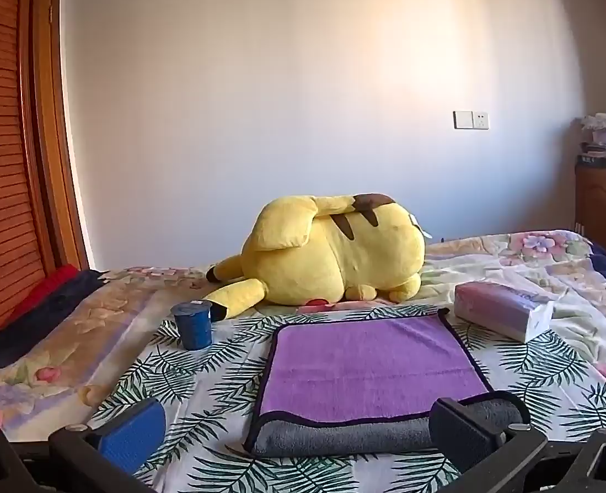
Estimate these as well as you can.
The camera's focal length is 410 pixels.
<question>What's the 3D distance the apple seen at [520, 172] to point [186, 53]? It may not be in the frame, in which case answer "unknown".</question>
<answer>unknown</answer>
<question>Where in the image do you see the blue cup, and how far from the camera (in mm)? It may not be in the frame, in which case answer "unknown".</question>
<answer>[193, 324], 622 millimetres</answer>
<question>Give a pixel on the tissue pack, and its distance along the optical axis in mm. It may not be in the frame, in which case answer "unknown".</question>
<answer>[503, 307], 581 millimetres</answer>
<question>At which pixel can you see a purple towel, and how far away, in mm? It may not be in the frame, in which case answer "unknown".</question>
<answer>[367, 366], 534 millimetres</answer>
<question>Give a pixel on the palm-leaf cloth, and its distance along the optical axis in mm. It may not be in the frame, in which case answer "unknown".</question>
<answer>[197, 382], 528 millimetres</answer>
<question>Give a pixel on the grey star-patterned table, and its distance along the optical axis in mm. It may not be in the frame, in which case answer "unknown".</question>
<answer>unknown</answer>
